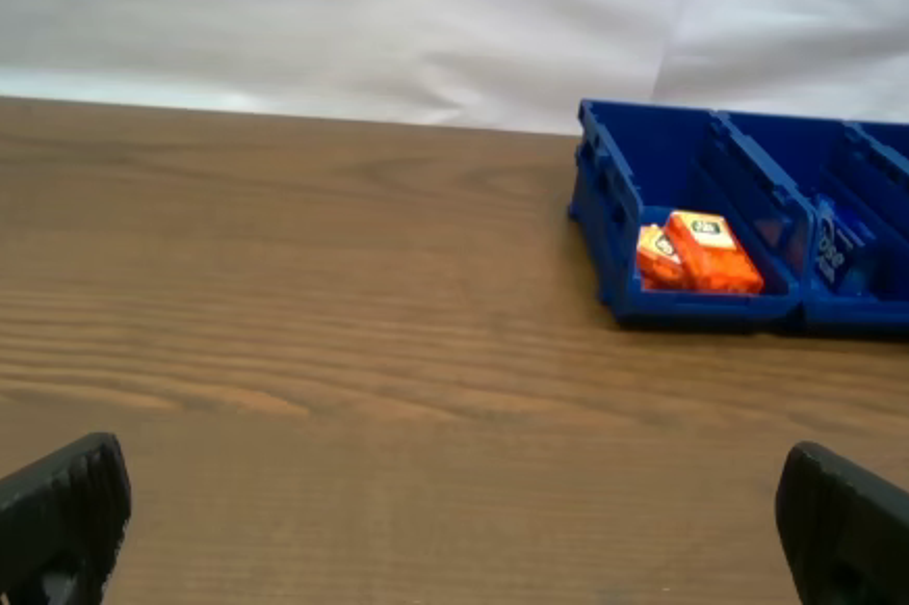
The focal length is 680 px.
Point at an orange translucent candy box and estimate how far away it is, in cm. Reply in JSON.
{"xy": [718, 269], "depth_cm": 37.8}
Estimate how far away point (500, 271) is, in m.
0.432
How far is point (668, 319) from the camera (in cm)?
39.2
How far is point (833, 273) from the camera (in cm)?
43.6
